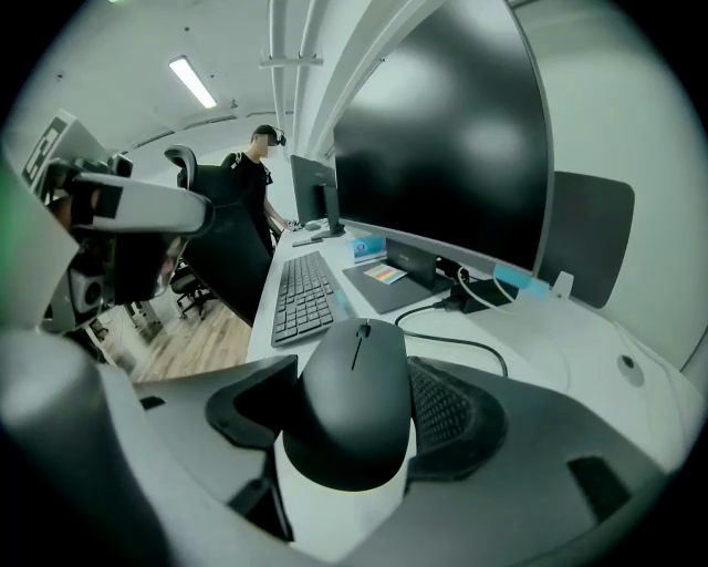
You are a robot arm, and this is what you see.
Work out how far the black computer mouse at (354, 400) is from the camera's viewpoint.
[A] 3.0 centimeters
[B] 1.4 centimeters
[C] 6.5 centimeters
[C] 6.5 centimeters
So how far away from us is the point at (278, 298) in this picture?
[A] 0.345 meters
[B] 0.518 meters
[A] 0.345 meters
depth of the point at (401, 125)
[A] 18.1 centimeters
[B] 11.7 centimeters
[A] 18.1 centimeters
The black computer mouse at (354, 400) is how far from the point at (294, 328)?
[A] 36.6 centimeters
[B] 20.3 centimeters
[B] 20.3 centimeters
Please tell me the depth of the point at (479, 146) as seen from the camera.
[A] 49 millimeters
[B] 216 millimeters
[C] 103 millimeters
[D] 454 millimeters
[C] 103 millimeters
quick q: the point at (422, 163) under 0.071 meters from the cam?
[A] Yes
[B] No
[B] No
